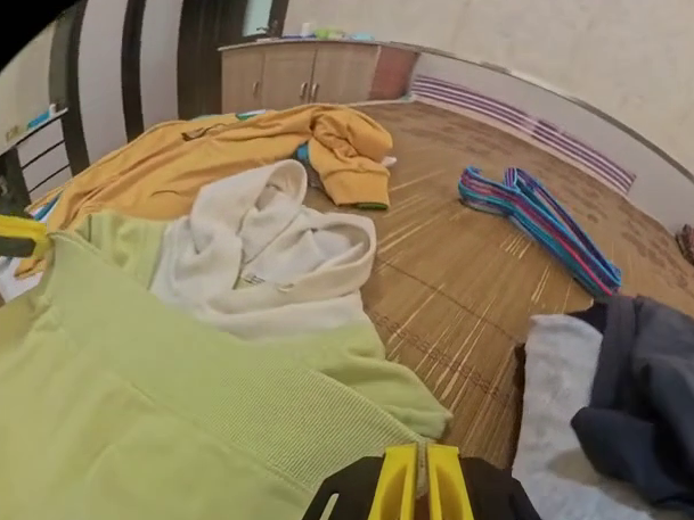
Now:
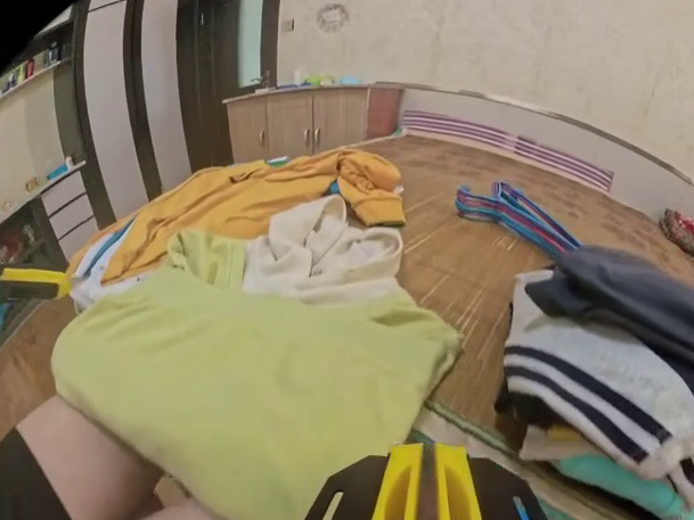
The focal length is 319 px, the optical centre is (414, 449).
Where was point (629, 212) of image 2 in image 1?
[647, 221]
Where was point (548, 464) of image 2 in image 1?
out of view
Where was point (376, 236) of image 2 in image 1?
[339, 226]
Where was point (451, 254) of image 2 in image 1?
[445, 258]
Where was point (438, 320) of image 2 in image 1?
[410, 379]
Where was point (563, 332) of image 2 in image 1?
[615, 511]
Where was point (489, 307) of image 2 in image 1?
[486, 355]
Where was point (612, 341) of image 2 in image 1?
out of view
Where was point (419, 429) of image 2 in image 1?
out of view
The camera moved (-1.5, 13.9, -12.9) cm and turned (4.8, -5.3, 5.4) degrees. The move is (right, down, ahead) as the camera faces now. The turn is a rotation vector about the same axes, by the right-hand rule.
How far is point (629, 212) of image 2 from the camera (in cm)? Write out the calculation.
Same point in image 1: (647, 221)
Lens distortion: too large to triangulate
Estimated depth ≈ 129.6 cm
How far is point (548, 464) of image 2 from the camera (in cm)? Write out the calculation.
Same point in image 1: out of view, so can't triangulate
Estimated depth ≈ 34.6 cm
